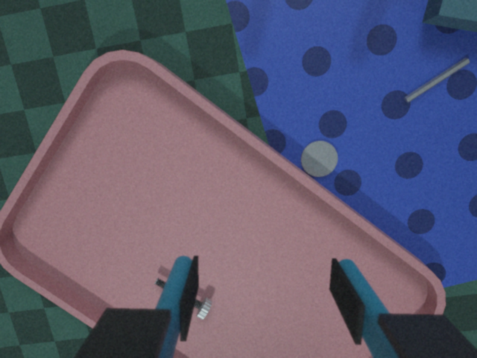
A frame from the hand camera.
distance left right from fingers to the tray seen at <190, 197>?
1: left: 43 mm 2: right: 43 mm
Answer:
1: left: 43 mm
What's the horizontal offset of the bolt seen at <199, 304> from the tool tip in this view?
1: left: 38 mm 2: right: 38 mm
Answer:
1: left: 38 mm
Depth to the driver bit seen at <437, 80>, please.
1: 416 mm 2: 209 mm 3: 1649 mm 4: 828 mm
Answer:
2: 209 mm
